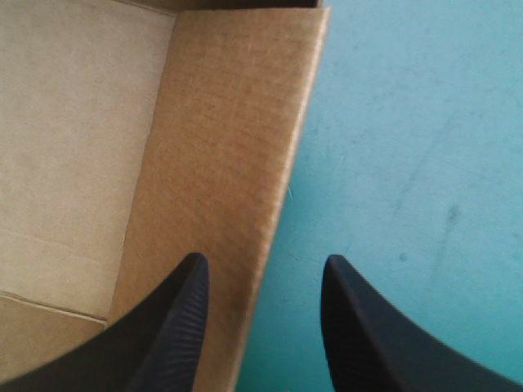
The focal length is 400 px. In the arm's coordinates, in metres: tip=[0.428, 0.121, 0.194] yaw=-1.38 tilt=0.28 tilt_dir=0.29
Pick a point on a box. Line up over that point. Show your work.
Box: at (151, 114)
Going straight down, the gripper lands at: (265, 280)
Gap right in the picture ≈ -0.065 m
Gap up in the picture ≈ 0.056 m
Picture right, in the arm's axes = (cos(yaw), sin(yaw)) = (cos(-1.38), sin(-1.38)) = (0.190, -0.982)
Picture up, in the arm's axes = (-sin(yaw), cos(yaw)) = (0.982, 0.190)
Move = gap right * picture right + gap up * picture up = -0.065 * (0.190, -0.982) + 0.056 * (0.982, 0.190) = (0.043, 0.074) m
New position = tip + move = (0.428, 0.121) + (0.043, 0.074) = (0.471, 0.195) m
Length of the move = sqrt(0.043^2 + 0.074^2) = 0.086 m
Lined up before the move (within 0.02 m)? 0.086 >= 0.02, so no
